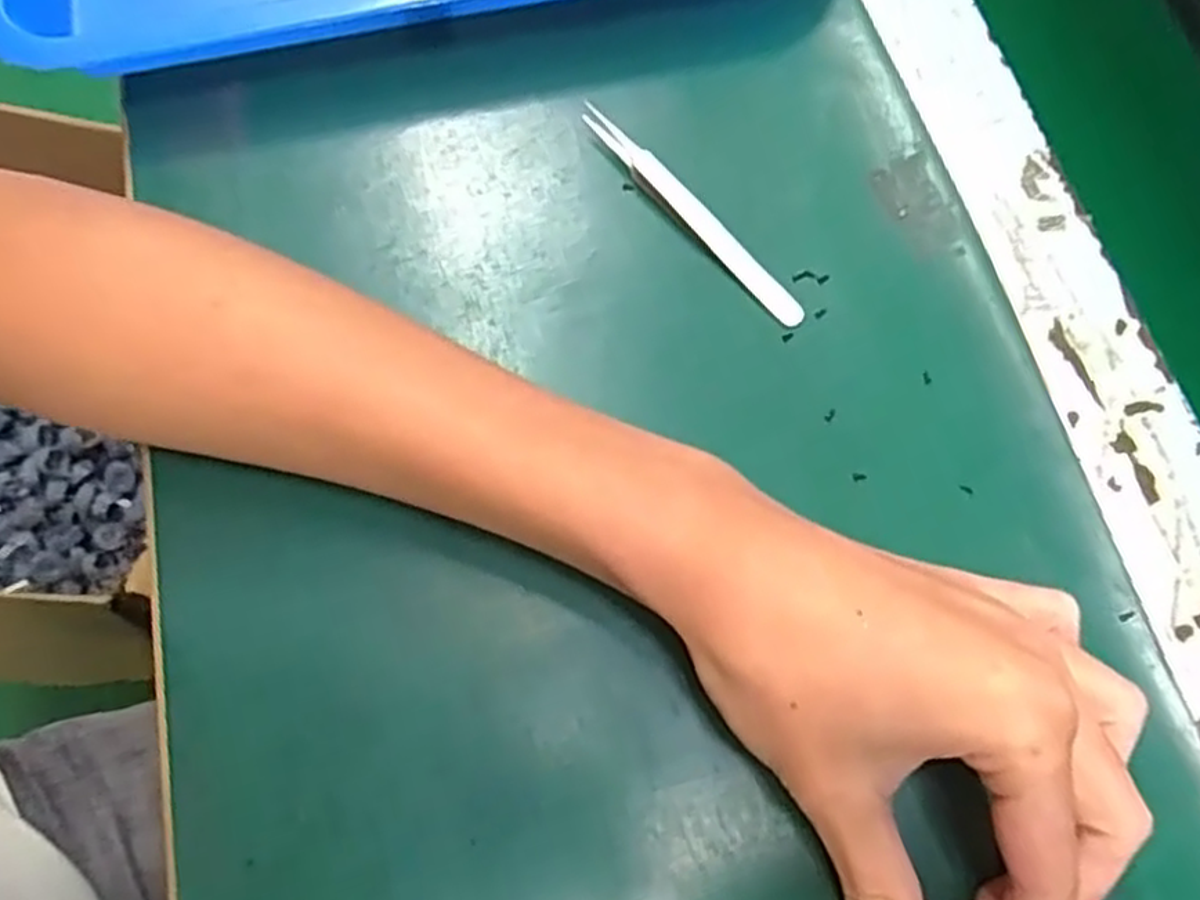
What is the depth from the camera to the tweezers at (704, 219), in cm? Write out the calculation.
Opposite edges: (581, 111), (801, 325)
True span parallel to the image plane ≈ 11.2 cm
Span in the image = √((801 − 581)² + (325 − 111)²) = 307 px
Focal length ≈ 890 px
Depth = focal length × true span / span in the image = 890 × 11.2 / 307 = 32.5 cm
